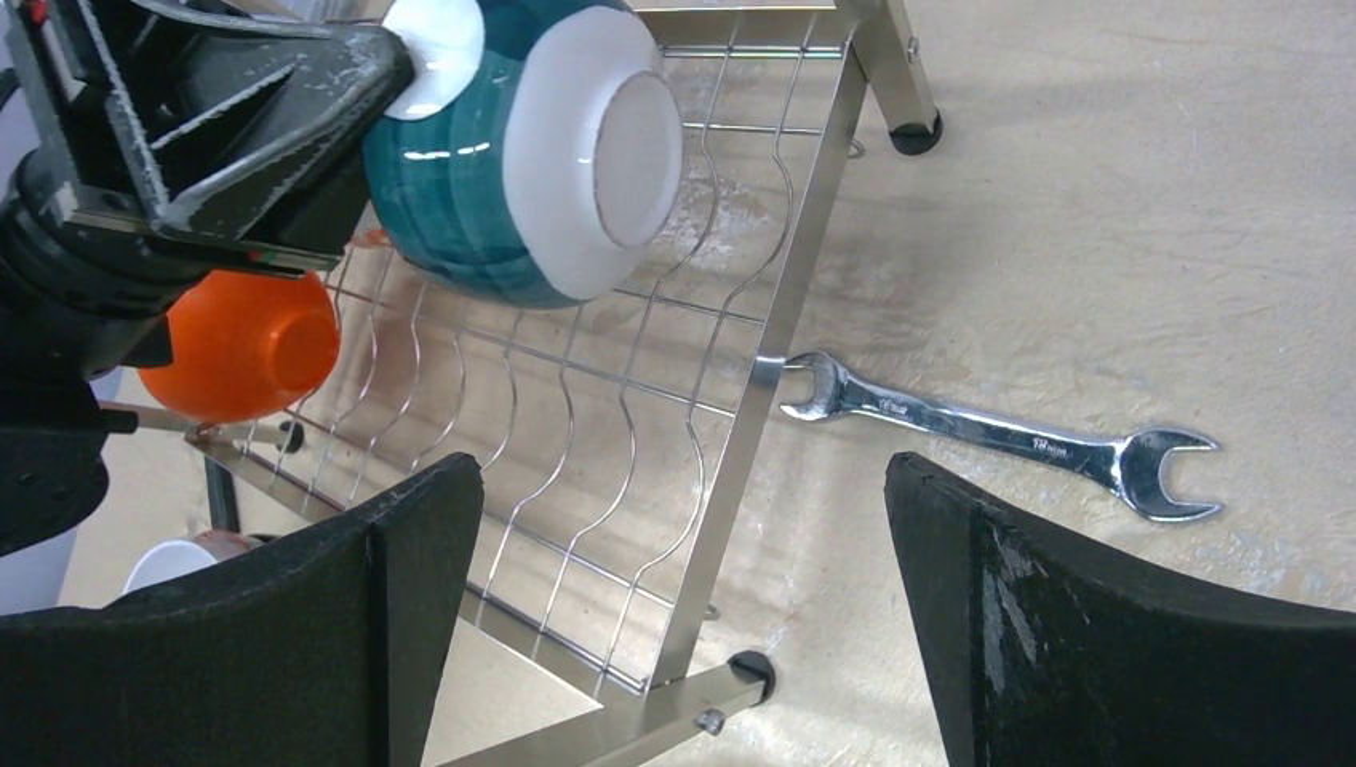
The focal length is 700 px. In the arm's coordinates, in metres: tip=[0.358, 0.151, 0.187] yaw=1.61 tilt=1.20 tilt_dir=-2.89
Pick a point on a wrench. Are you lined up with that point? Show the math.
Wrench: pixel (1123, 462)
Spot straight below the gripper: (885, 516)
Gap right in the image ~ 0.090 m
Gap up in the image ~ 0.016 m
Image right, in the arm's axes = (cos(yaw), sin(yaw)) = (cos(1.61), sin(1.61)) = (-0.039, 0.999)
Image up, in the arm's axes = (-sin(yaw), cos(yaw)) = (-0.999, -0.039)
Move = gap right * image right + gap up * image up = 0.090 * (-0.039, 0.999) + 0.016 * (-0.999, -0.039) = (-0.019, 0.089) m
Target = tip + move = (0.358, 0.151) + (-0.019, 0.089) = (0.339, 0.240) m
Length of the move = sqrt((-0.019)**2 + 0.089**2) = 0.091 m
Lined up (within 0.02 m)? 0.091 >= 0.02, so no
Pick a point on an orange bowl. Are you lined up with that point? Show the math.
Orange bowl: pixel (251, 323)
Spot straight below the gripper: (885, 516)
Gap right in the image ~ -0.276 m
Gap up in the image ~ 0.098 m
Image right, in the arm's axes = (cos(yaw), sin(yaw)) = (cos(1.61), sin(1.61)) = (-0.039, 0.999)
Image up, in the arm's axes = (-sin(yaw), cos(yaw)) = (-0.999, -0.039)
Move = gap right * image right + gap up * image up = -0.276 * (-0.039, 0.999) + 0.098 * (-0.999, -0.039) = (-0.087, -0.280) m
Target = tip + move = (0.358, 0.151) + (-0.087, -0.280) = (0.271, -0.129) m
Length of the move = sqrt((-0.087)**2 + (-0.280)**2) = 0.293 m
Lined up (within 0.02 m)? 0.293 >= 0.02, so no
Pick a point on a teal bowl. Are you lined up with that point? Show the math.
Teal bowl: pixel (525, 147)
Spot straight below the gripper: (885, 516)
Gap right in the image ~ -0.047 m
Gap up in the image ~ 0.091 m
Image right, in the arm's axes = (cos(yaw), sin(yaw)) = (cos(1.61), sin(1.61)) = (-0.039, 0.999)
Image up, in the arm's axes = (-sin(yaw), cos(yaw)) = (-0.999, -0.039)
Move = gap right * image right + gap up * image up = -0.047 * (-0.039, 0.999) + 0.091 * (-0.999, -0.039) = (-0.089, -0.051) m
Target = tip + move = (0.358, 0.151) + (-0.089, -0.051) = (0.269, 0.100) m
Length of the move = sqrt((-0.089)**2 + (-0.051)**2) = 0.103 m
Lined up (within 0.02 m)? 0.103 >= 0.02, so no
